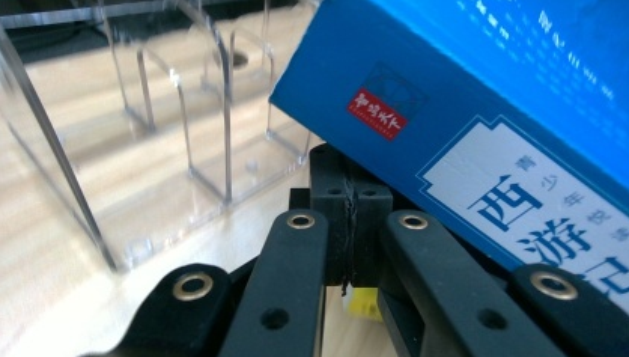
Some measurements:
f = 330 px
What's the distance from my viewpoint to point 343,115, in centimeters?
8.1 centimeters
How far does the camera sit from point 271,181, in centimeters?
25.9 centimeters
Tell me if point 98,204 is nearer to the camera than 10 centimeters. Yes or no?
no
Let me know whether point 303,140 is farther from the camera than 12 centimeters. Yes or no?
yes
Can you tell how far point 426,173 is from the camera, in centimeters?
8.2 centimeters
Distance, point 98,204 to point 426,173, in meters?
0.217 meters
